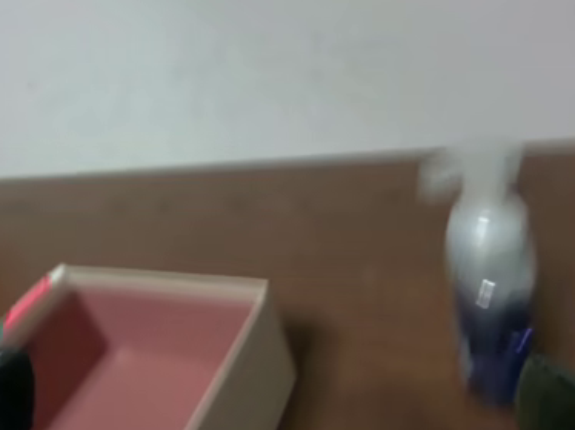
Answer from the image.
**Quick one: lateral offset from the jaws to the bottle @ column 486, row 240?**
117mm right.

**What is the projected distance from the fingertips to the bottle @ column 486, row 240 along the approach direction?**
169mm.

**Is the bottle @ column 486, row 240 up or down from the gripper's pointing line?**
Down.

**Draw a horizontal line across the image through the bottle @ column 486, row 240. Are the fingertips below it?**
Yes.

